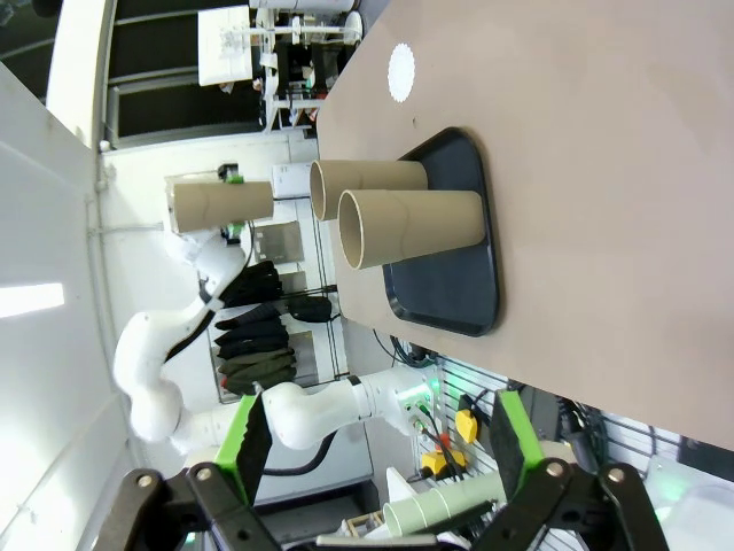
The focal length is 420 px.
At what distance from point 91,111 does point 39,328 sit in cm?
221.8

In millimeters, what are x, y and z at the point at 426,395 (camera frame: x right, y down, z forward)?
(136, 254, 974)

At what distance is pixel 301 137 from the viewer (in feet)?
13.774

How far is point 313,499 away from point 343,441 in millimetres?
1092

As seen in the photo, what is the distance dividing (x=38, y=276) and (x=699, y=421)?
3235 mm

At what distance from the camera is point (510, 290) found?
1.479 ft

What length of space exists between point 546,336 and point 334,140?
76.5 centimetres

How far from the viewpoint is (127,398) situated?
3727 millimetres

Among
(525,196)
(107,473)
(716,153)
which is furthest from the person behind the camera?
(107,473)

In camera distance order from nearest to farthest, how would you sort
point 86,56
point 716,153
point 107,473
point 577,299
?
point 716,153 → point 577,299 → point 107,473 → point 86,56

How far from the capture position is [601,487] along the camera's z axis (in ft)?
0.293

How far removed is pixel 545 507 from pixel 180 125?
463.6cm

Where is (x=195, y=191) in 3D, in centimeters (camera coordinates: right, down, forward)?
(-27.1, -15.3, 60.2)

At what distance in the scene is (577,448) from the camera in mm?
502

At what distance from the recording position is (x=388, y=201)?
42.1 centimetres

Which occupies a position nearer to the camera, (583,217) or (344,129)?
(583,217)

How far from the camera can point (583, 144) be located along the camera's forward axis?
315 mm

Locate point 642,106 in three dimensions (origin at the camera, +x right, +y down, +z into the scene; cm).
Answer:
(20.7, -13.9, 24.6)

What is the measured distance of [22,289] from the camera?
1986mm

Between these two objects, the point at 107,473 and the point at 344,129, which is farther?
the point at 107,473

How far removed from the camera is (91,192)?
334.5 cm

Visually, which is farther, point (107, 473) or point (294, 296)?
point (294, 296)

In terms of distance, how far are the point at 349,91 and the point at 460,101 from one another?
0.443 metres
